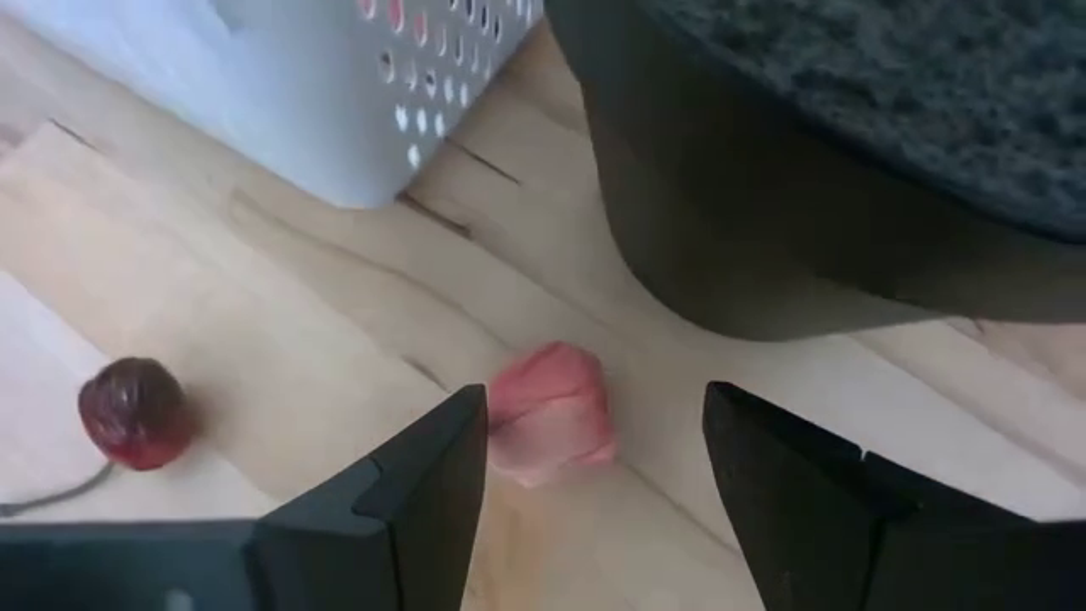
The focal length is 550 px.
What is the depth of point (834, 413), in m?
0.133
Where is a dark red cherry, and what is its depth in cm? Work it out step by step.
Pixel: (134, 413)
Edges: (107, 365), (166, 464)
Size in pixels = √((166 − 107)² + (464 − 365)²) = 115 px
Physical size ≈ 2.5 cm
Depth = focal length × physical size / size in pixels = 550 × 2.5 / 115 = 12.0 cm
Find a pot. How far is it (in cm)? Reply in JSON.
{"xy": [815, 189], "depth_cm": 5.4}
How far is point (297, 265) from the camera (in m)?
0.147
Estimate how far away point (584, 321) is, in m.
0.141
